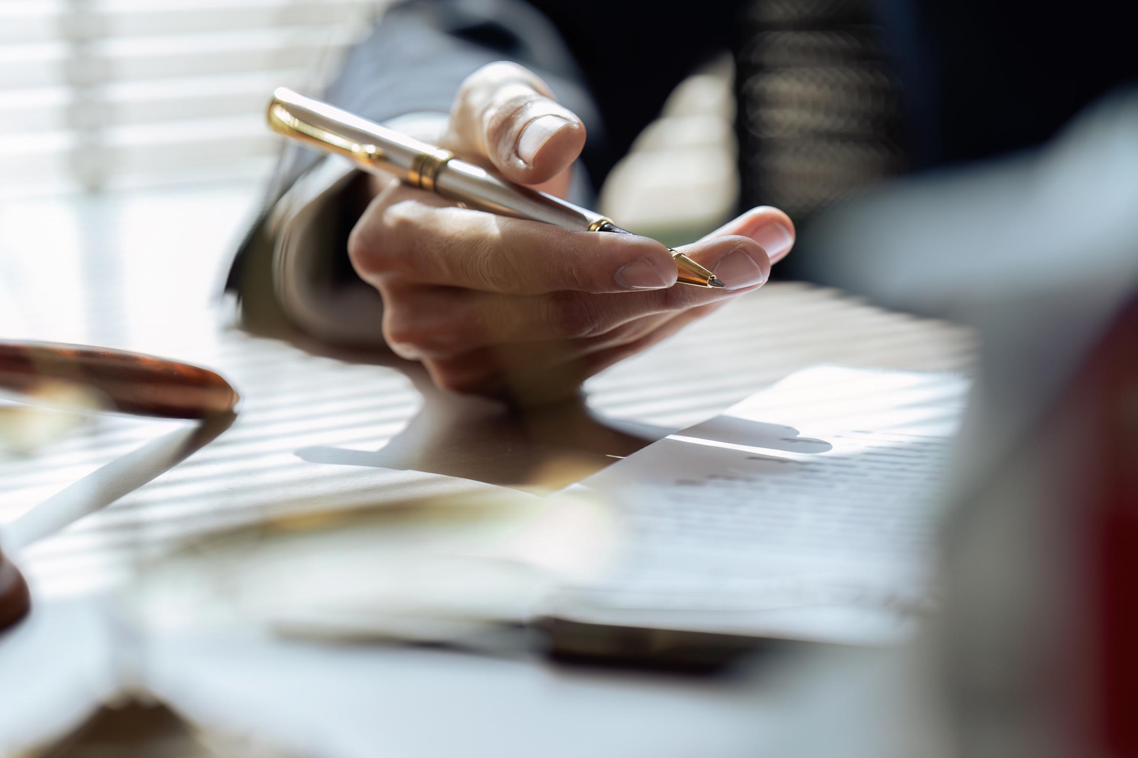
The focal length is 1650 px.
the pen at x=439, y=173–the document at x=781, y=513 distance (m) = 0.183
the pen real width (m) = 0.013
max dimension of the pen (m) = 0.156
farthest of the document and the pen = pen
